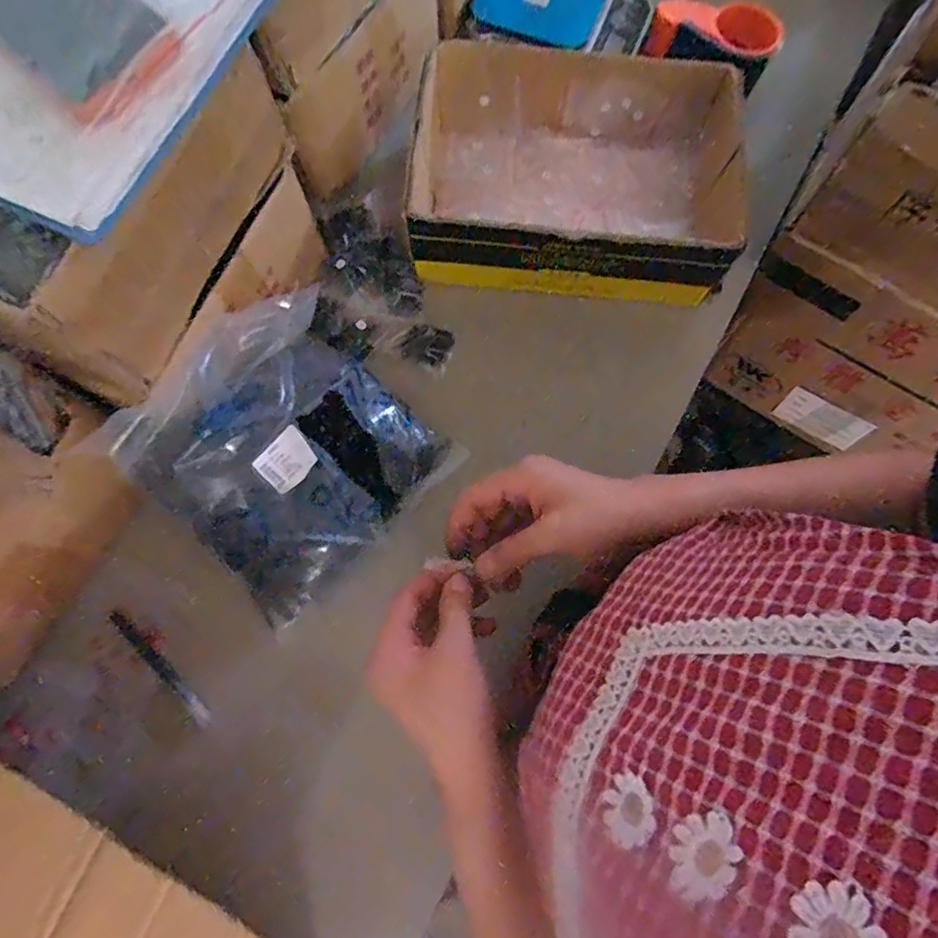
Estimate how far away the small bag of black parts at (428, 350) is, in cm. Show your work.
Edge pixels: (397, 338), (450, 357)
Physical size ≈ 5.6 cm
Size in the image = sqrt((450 - 397)^2 + (357 - 338)^2) = 56 px
Focal length ≈ 540 px
Distance = focal length * physical size / size in the image = 540 * 5.6 / 56 = 54.0 cm
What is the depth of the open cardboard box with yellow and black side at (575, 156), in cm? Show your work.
Edge pixels: (409, 174), (747, 174)
Physical size ≈ 33.9 cm
Size in the image = 747 - 409 = 338 px
Distance = focal length * physical size / size in the image = 540 * 33.9 / 338 = 54.2 cm
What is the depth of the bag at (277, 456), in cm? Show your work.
Edge pixels: (167, 509), (365, 321)
Physical size ≈ 23.3 cm
Size in the image = sqrt((365 - 167)^2 + (509 - 321)^2) = 273 px
Distance = focal length * physical size / size in the image = 540 * 23.3 / 273 = 46.1 cm
